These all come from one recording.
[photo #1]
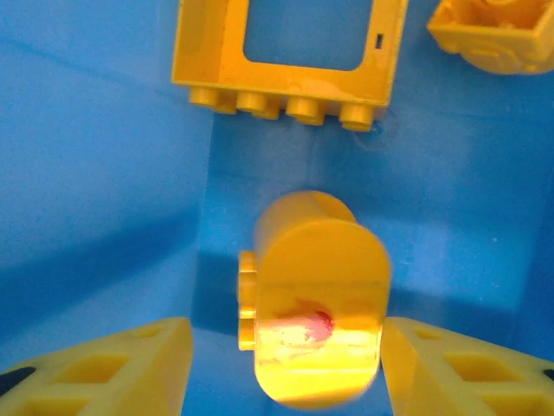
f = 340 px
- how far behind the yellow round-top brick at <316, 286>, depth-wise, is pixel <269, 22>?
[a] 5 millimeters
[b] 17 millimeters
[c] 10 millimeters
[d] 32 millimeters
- d
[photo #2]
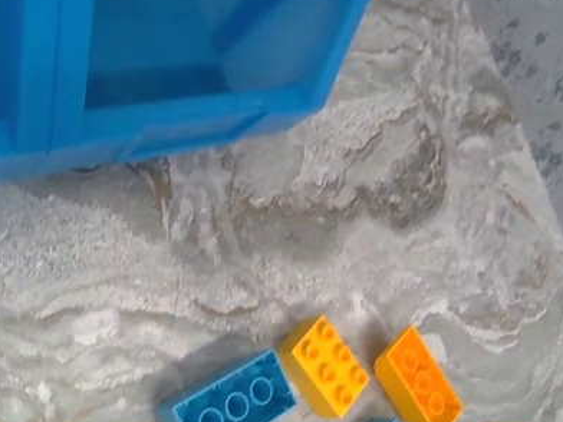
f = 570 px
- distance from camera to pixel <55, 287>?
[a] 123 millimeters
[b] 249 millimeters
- b
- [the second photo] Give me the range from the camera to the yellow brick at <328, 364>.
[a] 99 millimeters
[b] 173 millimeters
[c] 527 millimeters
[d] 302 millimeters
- d
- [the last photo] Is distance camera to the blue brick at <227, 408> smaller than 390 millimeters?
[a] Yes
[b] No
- a
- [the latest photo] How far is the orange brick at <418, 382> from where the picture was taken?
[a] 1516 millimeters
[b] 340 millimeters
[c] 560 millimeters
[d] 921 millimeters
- b
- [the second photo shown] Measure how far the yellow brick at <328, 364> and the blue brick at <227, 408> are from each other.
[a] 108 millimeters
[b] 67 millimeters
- b
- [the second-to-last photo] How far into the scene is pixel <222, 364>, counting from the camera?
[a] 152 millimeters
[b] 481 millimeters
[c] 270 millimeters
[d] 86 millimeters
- a
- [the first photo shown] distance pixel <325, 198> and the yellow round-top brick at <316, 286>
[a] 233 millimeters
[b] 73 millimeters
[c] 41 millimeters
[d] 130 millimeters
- c
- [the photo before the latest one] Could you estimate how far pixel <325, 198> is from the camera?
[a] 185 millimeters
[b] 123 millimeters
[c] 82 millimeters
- b
